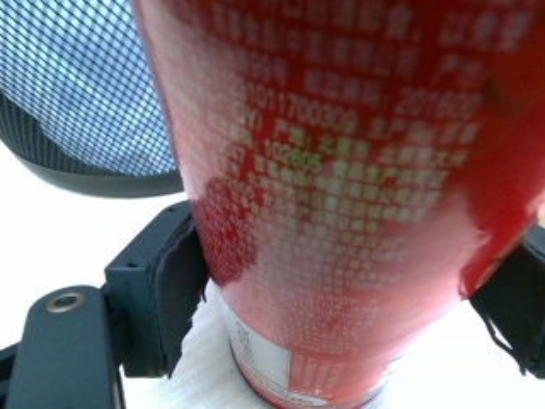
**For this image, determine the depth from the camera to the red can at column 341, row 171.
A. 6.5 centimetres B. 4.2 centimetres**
B

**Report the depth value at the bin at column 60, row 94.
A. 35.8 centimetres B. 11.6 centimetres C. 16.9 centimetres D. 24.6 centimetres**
C

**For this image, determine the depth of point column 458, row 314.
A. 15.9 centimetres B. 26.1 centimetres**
A

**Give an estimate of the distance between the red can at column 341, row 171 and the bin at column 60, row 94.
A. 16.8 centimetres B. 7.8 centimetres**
A

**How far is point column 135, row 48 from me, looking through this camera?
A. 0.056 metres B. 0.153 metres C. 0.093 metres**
B

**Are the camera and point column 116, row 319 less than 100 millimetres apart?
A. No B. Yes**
B

